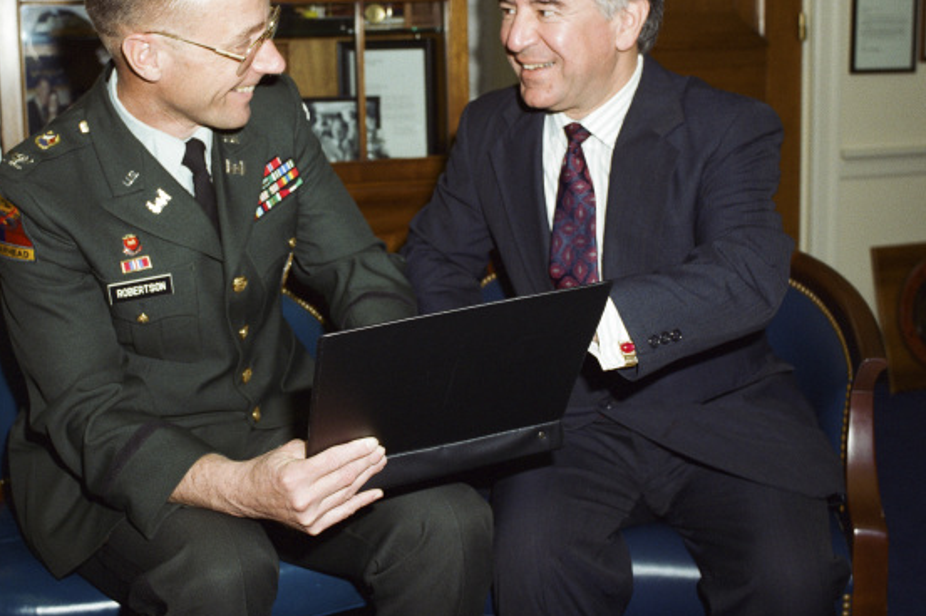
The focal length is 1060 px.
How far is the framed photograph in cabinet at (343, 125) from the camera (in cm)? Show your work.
Edge pixels: (302, 105), (379, 105)
Physical size ≈ 22.5 cm
Size in the image = 379 − 302 = 77 px
Depth = focal length × physical size ÷ size in the image = 1060 × 22.5 ÷ 77 = 309.7 cm
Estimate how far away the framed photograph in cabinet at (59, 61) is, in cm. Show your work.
Edge pixels: (29, 5), (36, 132)
Physical size ≈ 34.6 cm
Size in the image = √((36 − 29)² + (132 − 5)²) = 127 px
Depth = focal length × physical size ÷ size in the image = 1060 × 34.6 ÷ 127 = 288.8 cm
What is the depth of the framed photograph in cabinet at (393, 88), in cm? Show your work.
Edge pixels: (390, 40), (390, 158)
Physical size ≈ 34.2 cm
Size in the image = 158 − 40 = 118 px
Depth = focal length × physical size ÷ size in the image = 1060 × 34.2 ÷ 118 = 307.2 cm
